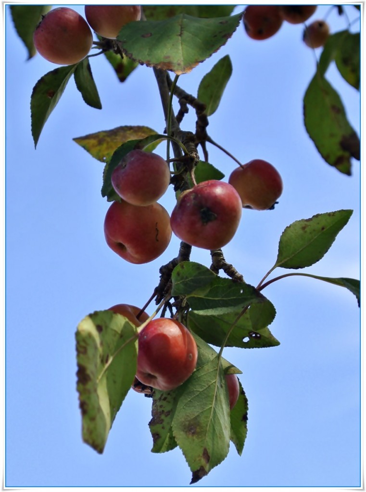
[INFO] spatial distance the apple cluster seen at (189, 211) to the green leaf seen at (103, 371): 0.088m
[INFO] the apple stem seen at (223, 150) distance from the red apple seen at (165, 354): 0.155m
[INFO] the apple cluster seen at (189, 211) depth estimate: 0.402m
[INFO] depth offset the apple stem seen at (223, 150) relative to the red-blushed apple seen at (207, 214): 0.109m
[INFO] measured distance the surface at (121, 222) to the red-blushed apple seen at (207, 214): 0.065m
